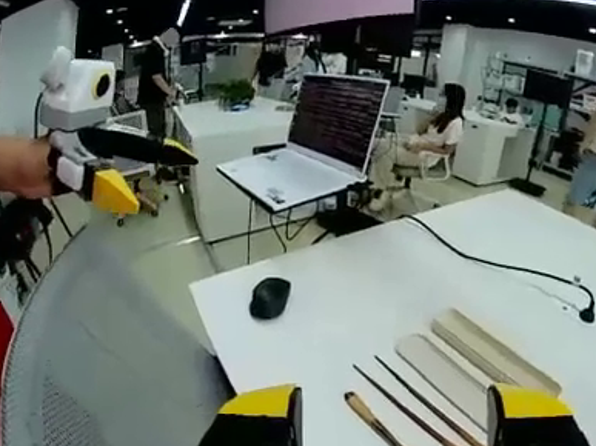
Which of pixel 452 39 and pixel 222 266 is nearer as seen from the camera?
pixel 222 266

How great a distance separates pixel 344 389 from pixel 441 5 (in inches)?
249.64

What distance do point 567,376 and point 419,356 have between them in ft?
0.86

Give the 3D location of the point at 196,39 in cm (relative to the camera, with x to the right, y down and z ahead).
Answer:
(-189.4, -303.0, 465.3)

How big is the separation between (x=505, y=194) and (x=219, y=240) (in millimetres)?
2410

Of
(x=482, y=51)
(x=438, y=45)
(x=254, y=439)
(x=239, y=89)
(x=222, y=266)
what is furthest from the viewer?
(x=438, y=45)

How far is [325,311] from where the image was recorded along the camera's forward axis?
0.57m

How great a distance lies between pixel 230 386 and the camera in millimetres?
443

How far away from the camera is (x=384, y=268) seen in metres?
0.68

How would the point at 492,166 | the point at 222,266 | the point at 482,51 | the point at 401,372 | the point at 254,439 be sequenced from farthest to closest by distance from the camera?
the point at 482,51
the point at 492,166
the point at 222,266
the point at 401,372
the point at 254,439

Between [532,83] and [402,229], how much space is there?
3.64 meters

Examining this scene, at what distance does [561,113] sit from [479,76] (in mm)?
1789

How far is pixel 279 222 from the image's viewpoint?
291.5 centimetres

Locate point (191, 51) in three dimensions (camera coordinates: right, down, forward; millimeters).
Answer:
(-1945, -2819, 4707)

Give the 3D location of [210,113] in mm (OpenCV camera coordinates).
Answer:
(-1115, -1311, 3687)

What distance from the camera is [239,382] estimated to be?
43.3 centimetres

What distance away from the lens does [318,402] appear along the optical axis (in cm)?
39.3

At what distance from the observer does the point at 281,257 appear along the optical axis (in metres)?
0.74

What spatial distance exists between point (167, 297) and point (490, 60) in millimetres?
5461

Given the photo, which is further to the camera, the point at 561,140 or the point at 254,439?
the point at 561,140

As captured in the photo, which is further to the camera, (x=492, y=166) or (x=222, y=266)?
(x=492, y=166)

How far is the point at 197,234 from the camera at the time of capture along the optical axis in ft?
10.09

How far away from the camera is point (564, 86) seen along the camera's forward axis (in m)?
2.57
